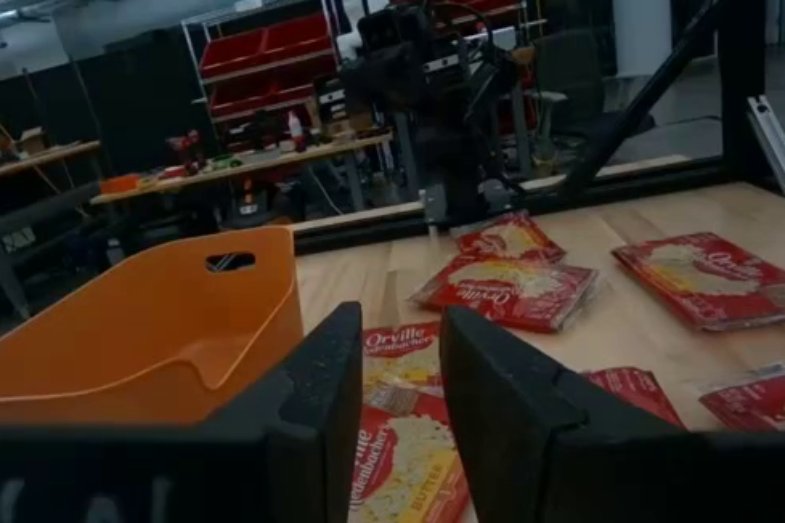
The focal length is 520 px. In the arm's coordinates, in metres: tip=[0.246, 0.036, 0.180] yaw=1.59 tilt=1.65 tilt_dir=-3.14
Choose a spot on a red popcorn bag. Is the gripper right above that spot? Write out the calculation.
Red popcorn bag: pixel (524, 292)
Where the gripper would land: below the picture
Offset right in the picture ≈ 0.115 m
Offset up in the picture ≈ 0.377 m
Picture right, in the arm's axes = (cos(yaw), sin(yaw)) = (cos(1.59), sin(1.59)) = (-0.019, 1.000)
Picture up, in the arm's axes = (-sin(yaw), cos(yaw)) = (-1.000, -0.019)
Move = offset right × picture right + offset up × picture up = 0.115 × (-0.019, 1.000) + 0.377 × (-1.000, -0.019) = (-0.379, 0.108) m
Goal = tip + move = (0.246, 0.036) + (-0.379, 0.108) = (-0.133, 0.144) m
Distance to move = √((-0.379)² + 0.108²) = 0.394 m
Lined up (within 0.02 m)? 0.394 ≥ 0.02, so no
